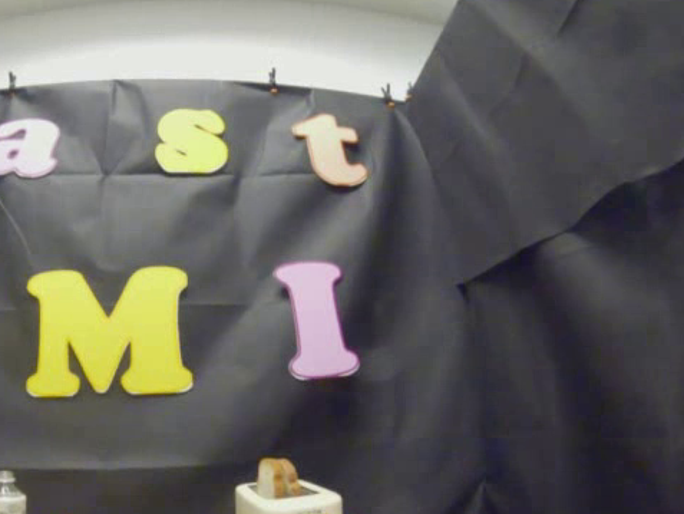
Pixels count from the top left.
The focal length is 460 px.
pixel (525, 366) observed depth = 99.9 cm
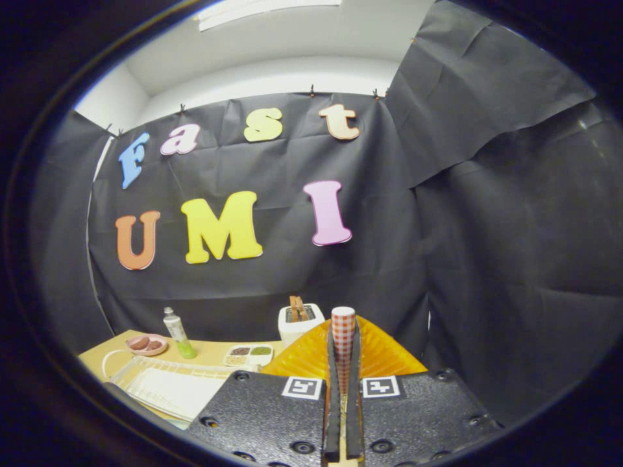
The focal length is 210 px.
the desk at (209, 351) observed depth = 57.4 cm
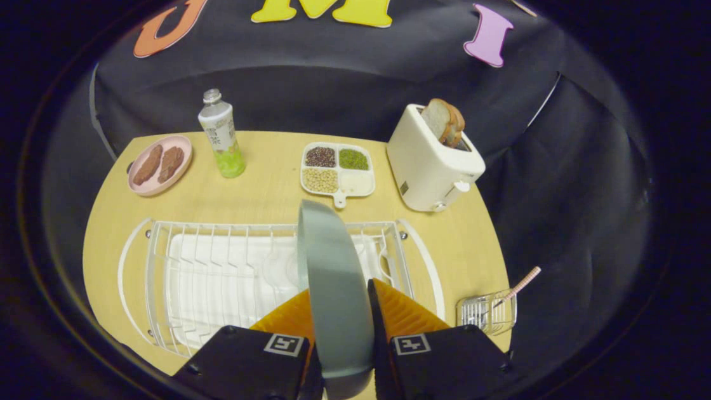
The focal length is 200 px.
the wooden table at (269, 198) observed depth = 38.8 cm
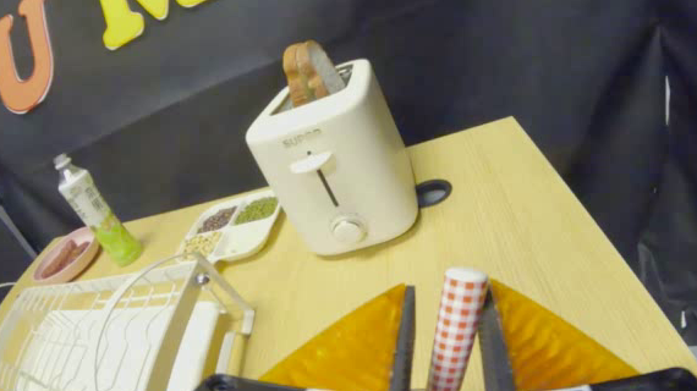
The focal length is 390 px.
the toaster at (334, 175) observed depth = 35.3 cm
